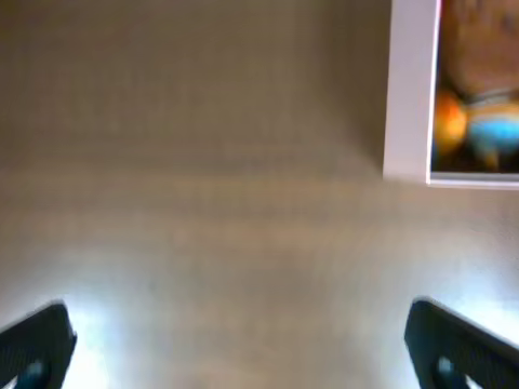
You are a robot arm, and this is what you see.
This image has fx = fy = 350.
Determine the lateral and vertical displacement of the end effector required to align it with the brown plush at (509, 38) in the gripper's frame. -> It's 20.8 cm right and 6.3 cm up in the gripper's frame.
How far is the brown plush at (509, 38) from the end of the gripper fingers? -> Around 31.4 cm to the brown plush at (509, 38).
